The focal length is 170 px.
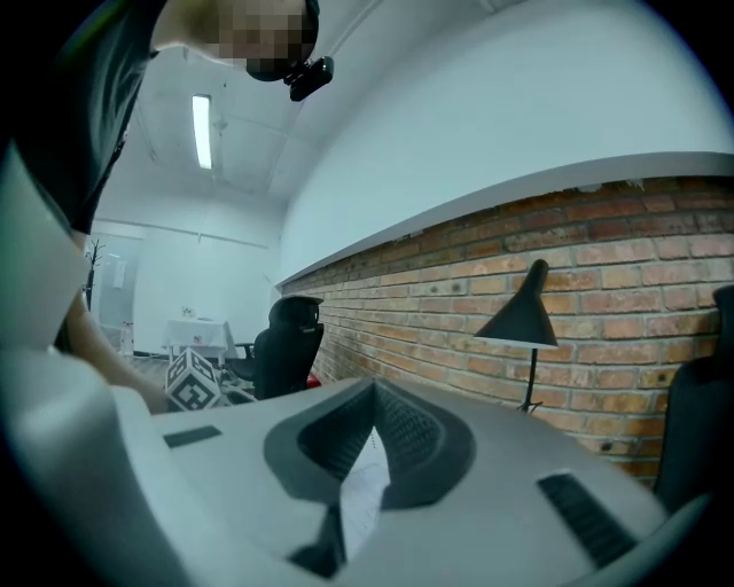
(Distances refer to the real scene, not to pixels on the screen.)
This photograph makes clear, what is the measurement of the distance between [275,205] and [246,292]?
1.768 m

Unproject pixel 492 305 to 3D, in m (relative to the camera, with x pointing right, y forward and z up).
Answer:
(0.357, 0.441, -0.039)

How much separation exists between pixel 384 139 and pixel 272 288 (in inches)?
113.80

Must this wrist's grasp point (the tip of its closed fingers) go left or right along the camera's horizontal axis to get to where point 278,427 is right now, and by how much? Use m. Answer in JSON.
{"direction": "left", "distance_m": 0.027}

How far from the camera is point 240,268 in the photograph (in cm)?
257.3

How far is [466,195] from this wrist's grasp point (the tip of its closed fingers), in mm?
504

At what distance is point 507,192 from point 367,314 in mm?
765

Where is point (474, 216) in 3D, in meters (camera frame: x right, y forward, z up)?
(0.351, 0.503, 0.255)

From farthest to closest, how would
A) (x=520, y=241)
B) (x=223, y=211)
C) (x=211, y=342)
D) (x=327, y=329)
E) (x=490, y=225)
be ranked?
(x=223, y=211), (x=211, y=342), (x=327, y=329), (x=490, y=225), (x=520, y=241)

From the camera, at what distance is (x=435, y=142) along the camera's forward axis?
481 millimetres

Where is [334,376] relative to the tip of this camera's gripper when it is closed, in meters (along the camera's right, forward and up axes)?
(-0.233, 0.993, -0.525)

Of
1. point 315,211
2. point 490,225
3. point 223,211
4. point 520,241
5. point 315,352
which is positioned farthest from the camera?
point 223,211

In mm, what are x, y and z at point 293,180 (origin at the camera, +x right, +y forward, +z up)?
(-1274, 2460, 1860)

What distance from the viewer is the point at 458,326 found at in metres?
0.519

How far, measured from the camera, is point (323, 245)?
112.6 cm

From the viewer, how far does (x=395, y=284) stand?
2.508 feet

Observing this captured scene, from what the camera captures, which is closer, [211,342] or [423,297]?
[423,297]

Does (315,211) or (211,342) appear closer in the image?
(315,211)

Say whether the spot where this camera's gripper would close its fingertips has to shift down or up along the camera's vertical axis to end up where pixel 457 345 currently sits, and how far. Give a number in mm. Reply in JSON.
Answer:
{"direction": "down", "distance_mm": 120}

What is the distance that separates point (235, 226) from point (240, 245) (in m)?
0.383

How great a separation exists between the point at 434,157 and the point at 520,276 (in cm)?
47.1

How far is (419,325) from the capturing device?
639 millimetres

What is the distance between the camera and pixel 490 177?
340 mm

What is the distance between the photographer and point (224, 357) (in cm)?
213.0

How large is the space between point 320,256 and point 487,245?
981mm

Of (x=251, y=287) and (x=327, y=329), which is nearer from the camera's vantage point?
(x=327, y=329)

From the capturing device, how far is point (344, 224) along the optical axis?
92.4 cm
